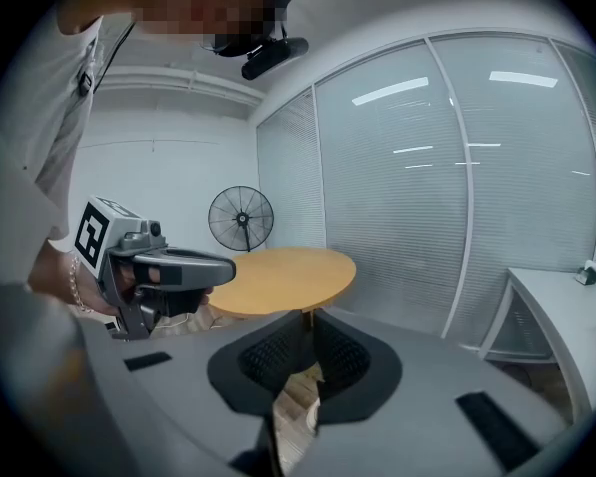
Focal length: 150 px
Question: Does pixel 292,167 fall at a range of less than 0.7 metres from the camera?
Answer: No.

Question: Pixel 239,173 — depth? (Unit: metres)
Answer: About 1.938 metres.

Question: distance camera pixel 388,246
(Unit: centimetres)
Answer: About 97.1 centimetres.

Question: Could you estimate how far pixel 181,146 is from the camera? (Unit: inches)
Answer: About 55.9 inches.

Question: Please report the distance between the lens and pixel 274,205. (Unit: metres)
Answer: About 1.815 metres.

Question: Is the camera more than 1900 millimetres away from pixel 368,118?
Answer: No.

